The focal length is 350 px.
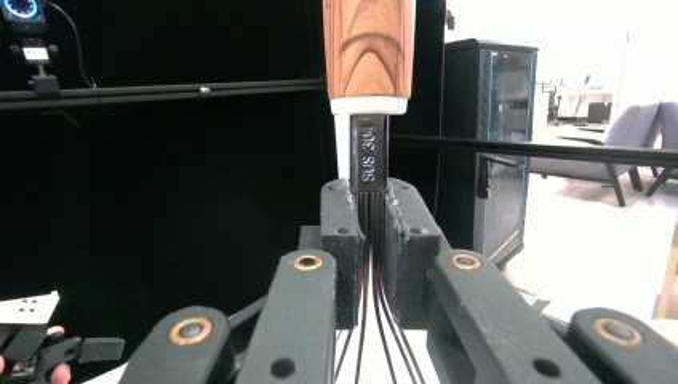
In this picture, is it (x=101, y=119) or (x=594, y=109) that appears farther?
(x=594, y=109)

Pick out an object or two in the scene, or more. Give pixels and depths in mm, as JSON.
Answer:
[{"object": "equipment cabinet", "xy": [507, 104], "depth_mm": 1520}, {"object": "dark rail", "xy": [160, 90], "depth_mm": 960}]

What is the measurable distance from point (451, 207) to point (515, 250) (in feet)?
2.743

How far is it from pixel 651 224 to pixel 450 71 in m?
1.989

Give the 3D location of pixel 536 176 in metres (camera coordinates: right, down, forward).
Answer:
(2.073, -0.155, 3.620)

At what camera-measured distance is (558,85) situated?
13.776ft

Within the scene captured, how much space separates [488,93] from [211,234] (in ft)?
3.844

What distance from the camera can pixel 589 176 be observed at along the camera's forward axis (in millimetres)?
2755

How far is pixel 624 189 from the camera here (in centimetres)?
294.9

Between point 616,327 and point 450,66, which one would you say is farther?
point 450,66

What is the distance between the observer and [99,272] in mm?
1002

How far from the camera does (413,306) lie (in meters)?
0.081

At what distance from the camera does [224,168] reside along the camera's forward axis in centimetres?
116.4

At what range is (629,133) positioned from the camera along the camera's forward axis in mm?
2481

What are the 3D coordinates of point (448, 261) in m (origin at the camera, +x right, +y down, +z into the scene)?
(0.023, 0.015, 0.072)

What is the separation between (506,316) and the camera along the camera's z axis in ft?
0.188

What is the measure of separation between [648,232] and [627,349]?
2.842 meters

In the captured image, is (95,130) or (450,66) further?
(450,66)
